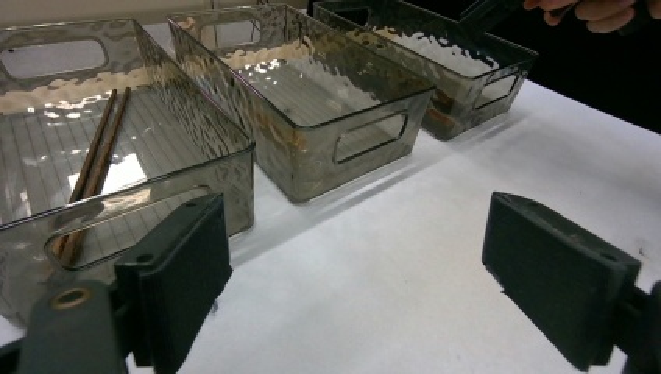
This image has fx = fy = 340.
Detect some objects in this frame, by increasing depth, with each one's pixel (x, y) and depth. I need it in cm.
brown wooden chopstick: [91, 178]; 27.0 cm
clear gray plastic bin: [173, 147]; 31.6 cm
clear gray plastic bin: [477, 81]; 33.8 cm
clear gray plastic bin: [321, 109]; 39.8 cm

